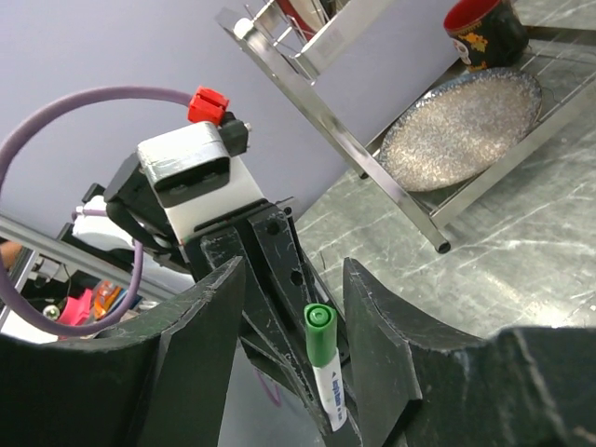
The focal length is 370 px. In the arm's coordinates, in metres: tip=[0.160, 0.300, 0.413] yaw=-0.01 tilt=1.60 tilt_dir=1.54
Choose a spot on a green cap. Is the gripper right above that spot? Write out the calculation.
Green cap: at (321, 338)
Going straight down, the gripper lands at: (538, 438)
Gap right in the picture: about 0.004 m
Gap up in the picture: about -0.027 m, after correcting for the viewing angle (in raw pixels, the point is above the landing spot)
Picture right, in the arm's axes = (cos(yaw), sin(yaw)) = (cos(-0.01), sin(-0.01)) = (1.000, -0.010)
Picture up, in the arm's axes = (-sin(yaw), cos(yaw)) = (0.010, 1.000)
Move = gap right * picture right + gap up * picture up = 0.004 * (1.000, -0.010) + (-0.027) * (0.010, 1.000) = (0.004, -0.027) m
Goal = tip + move = (0.160, 0.300) + (0.004, -0.027) = (0.164, 0.273) m
Distance to move = sqrt(0.004^2 + (-0.027)^2) = 0.027 m
Lined up (within 0.02 m)? 0.027 >= 0.02, so no
